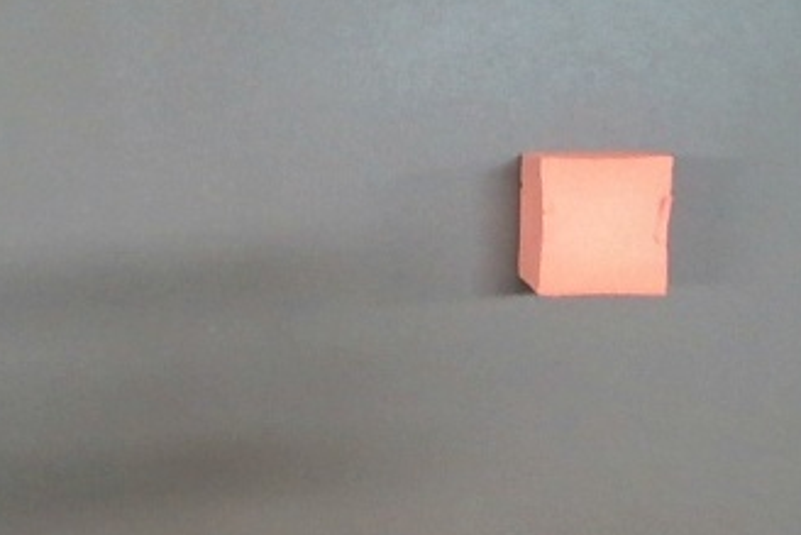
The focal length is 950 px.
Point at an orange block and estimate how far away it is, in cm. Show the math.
Location: (592, 206)
Endpoints: (521, 223), (667, 223)
Span in pixels = 667 − 521 = 146 px
Actual span ≈ 6.6 cm
Distance = focal length × actual span / span in pixels = 950 × 6.6 / 146 = 42.9 cm
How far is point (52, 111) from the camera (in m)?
0.468
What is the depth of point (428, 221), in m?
0.476
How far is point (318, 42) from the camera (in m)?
0.454
